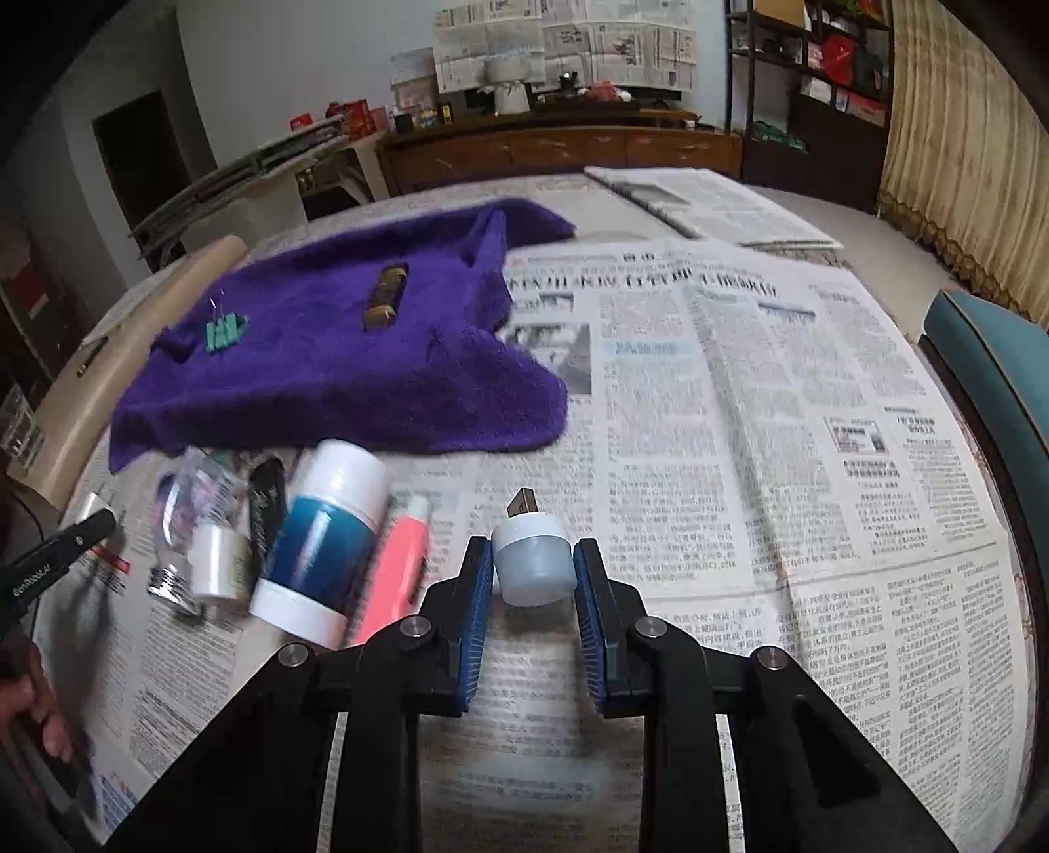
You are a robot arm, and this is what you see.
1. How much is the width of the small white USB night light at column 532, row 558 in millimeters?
22 millimeters.
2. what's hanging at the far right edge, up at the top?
It's a yellowish-beige curtain.
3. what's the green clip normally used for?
holding sheets of paper together
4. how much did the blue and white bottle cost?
Can't tell, the photo doesn't show a price for it.
